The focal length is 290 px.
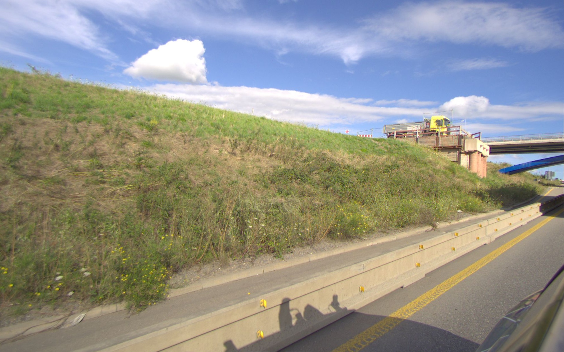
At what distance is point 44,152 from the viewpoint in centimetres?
865

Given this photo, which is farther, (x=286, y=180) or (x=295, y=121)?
(x=295, y=121)

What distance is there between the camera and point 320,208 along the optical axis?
806cm

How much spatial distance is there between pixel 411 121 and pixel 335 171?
3107 cm

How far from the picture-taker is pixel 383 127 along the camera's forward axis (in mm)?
42926

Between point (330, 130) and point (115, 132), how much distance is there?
21.4 metres

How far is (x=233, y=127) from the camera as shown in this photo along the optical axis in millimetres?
17423

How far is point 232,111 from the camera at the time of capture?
20634 mm

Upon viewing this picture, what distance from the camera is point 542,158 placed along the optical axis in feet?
168

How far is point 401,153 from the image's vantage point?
2806cm

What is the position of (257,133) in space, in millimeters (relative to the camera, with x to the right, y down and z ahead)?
(-1322, -2392, 18406)

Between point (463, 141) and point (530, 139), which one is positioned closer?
point (463, 141)

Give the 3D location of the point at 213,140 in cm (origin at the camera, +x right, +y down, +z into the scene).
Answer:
(-299, -144, 1359)

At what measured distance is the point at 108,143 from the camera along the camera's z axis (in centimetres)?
1024

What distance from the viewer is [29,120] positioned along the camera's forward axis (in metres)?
9.83

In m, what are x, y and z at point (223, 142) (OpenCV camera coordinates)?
(-2.68, -1.45, 14.36)

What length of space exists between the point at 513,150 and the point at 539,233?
64.5 meters

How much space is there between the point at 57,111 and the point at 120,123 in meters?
2.17

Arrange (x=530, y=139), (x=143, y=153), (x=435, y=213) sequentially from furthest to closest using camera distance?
1. (x=530, y=139)
2. (x=143, y=153)
3. (x=435, y=213)

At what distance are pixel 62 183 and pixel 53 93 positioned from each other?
7.60 meters

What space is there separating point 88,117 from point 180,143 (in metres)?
3.67

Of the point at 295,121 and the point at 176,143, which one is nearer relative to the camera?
the point at 176,143

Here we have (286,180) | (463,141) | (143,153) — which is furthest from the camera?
(463,141)
